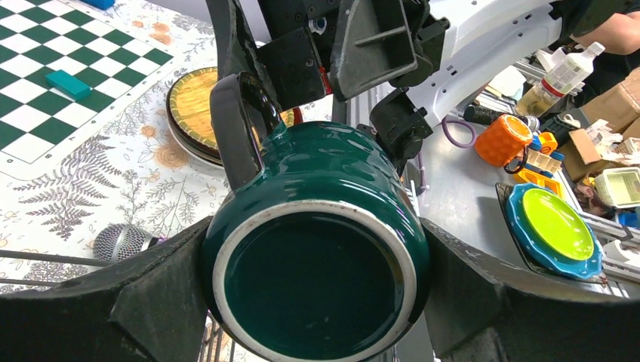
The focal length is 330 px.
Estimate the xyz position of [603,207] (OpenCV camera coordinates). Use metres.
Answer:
(2.062, 0.171, 2.347)

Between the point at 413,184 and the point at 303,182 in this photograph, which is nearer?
the point at 303,182

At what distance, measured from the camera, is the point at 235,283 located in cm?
10.7

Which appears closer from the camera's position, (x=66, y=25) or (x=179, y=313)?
(x=179, y=313)

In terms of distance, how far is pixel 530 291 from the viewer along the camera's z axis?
65 millimetres

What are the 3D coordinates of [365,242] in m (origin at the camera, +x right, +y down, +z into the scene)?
(0.014, 0.018, 0.102)

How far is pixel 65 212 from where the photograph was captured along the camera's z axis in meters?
0.368

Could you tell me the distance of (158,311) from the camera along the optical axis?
0.085m

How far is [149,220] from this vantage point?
396 mm

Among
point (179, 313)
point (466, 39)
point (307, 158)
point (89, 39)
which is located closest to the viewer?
point (179, 313)

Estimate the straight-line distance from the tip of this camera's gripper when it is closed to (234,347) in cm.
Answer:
26.8

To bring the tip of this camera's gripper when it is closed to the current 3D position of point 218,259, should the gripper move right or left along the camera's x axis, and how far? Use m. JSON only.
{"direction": "left", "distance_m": 0.031}

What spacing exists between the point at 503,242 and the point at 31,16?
2.928ft

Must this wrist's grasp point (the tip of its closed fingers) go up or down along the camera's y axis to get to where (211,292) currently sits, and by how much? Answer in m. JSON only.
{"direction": "down", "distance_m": 0.018}

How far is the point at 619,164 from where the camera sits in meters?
2.424

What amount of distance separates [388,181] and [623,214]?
3062 millimetres

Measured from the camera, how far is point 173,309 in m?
0.094

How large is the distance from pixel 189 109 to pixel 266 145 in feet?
1.210

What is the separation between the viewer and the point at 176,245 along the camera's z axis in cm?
10.5

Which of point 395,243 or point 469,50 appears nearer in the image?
point 395,243

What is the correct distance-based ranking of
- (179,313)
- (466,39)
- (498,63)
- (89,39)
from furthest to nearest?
(89,39) > (498,63) > (466,39) > (179,313)

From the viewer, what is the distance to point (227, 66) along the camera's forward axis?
0.659ft

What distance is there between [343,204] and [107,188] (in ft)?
1.346

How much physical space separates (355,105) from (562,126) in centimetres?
264.1

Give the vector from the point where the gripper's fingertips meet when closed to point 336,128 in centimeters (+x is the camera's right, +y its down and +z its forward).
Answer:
(1.0, -4.5, 0.6)

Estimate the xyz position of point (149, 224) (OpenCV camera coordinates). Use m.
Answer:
(-0.211, 0.049, 0.394)

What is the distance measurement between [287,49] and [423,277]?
186 mm
